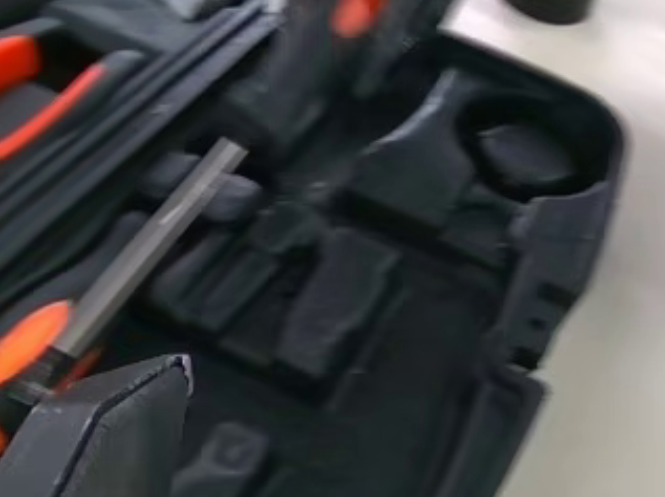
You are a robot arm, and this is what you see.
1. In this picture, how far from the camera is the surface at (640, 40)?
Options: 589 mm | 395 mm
395 mm
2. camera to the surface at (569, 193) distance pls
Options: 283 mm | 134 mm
283 mm
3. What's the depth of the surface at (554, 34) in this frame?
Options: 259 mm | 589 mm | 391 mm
391 mm
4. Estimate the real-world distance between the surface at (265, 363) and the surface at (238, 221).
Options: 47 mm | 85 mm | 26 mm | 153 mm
47 mm
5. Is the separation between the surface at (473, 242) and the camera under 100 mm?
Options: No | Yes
No
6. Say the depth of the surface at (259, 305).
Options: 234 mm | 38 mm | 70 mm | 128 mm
234 mm
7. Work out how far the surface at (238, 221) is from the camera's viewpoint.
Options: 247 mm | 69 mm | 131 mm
247 mm
